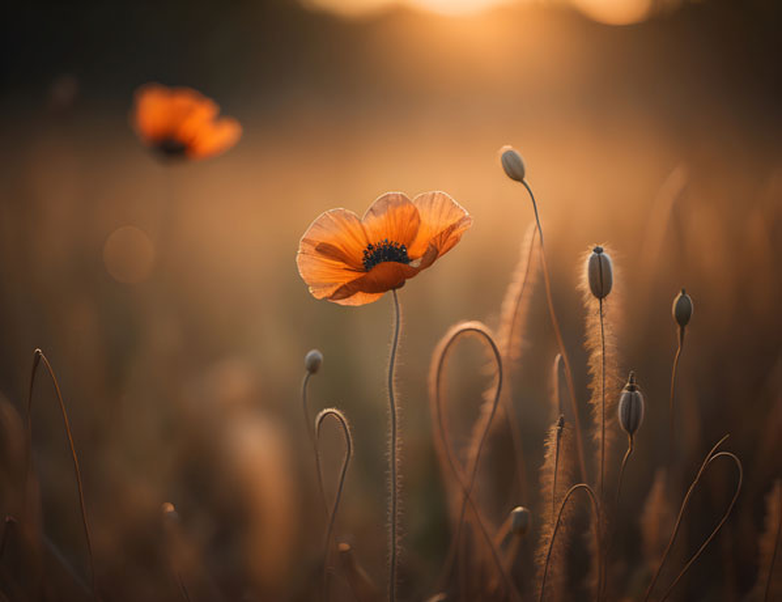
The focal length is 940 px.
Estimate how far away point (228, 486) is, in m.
0.452
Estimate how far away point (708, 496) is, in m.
0.429
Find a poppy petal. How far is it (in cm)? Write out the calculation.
Position in the image: (375, 280)
Edges: (328, 297), (416, 267)
Apparent span = √((416 − 328)² + (297 − 267)²) = 93 px
Real span ≈ 3.1 cm
Distance from the camera = focal length × real span ÷ apparent span = 940 × 3.1 ÷ 93 = 31.3 cm
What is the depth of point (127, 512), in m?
0.426
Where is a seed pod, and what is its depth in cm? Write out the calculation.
Position in the image: (630, 406)
Edges: (630, 436), (632, 372)
Apparent span = √((632 − 630)² + (436 − 372)²) = 64 px
Real span ≈ 2.0 cm
Distance from the camera = focal length × real span ÷ apparent span = 940 × 2.0 ÷ 64 = 29.4 cm
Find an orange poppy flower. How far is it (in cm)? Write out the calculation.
Position in the image: (378, 245)
Edges: (301, 275), (466, 211)
Apparent span = √((466 − 301)² + (275 − 211)²) = 177 px
Real span ≈ 6.4 cm
Distance from the camera = focal length × real span ÷ apparent span = 940 × 6.4 ÷ 177 = 34.0 cm
